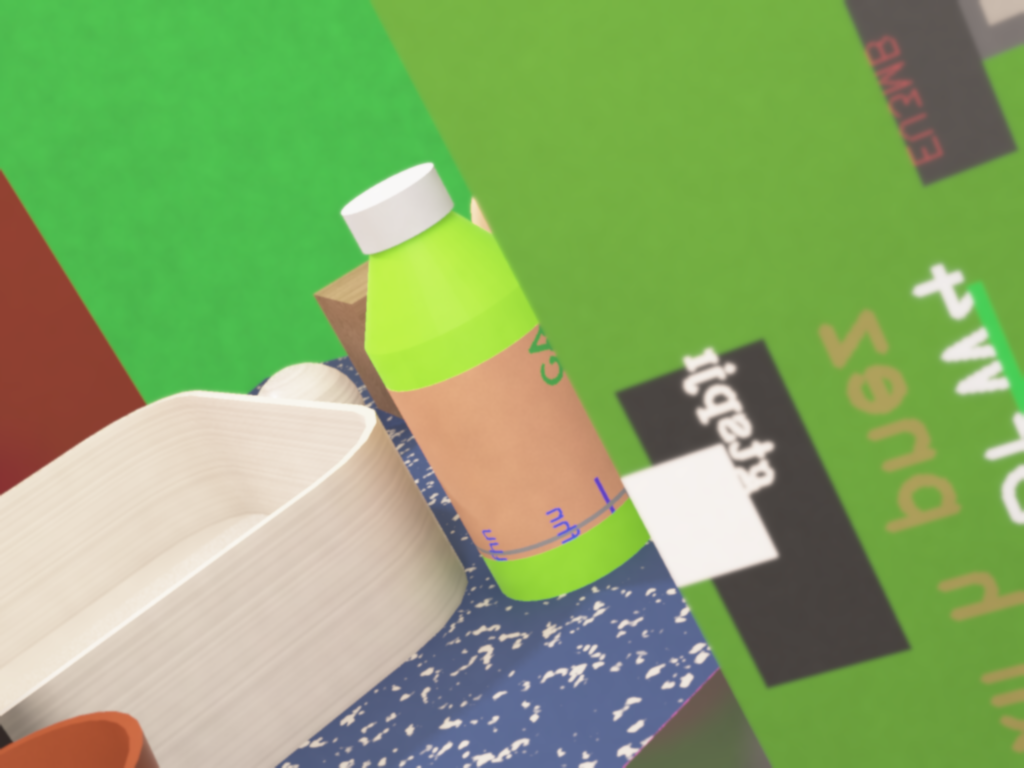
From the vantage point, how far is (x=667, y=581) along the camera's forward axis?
0.462m

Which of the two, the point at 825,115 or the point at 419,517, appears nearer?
the point at 825,115

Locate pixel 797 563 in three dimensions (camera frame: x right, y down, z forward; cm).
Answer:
(3.9, 2.4, 22.3)

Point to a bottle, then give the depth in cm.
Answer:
[487,394], 46.5 cm

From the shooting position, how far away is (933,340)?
0.205 metres

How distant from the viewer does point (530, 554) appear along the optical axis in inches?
19.02

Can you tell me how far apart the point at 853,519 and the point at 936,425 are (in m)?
0.018

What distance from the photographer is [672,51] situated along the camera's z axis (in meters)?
0.196

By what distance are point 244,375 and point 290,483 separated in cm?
340.4

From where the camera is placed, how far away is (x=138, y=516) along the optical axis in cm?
69.1

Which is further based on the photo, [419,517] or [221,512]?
[221,512]

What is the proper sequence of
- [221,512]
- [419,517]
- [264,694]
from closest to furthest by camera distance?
[264,694], [419,517], [221,512]

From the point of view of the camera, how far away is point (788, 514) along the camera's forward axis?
8.68 inches

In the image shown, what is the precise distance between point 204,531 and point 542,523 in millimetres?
262

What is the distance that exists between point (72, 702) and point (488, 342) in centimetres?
15.1

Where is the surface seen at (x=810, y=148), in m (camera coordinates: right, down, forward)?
(0.036, -0.028, 0.198)

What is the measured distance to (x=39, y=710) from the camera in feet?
1.446

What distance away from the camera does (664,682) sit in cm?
41.4
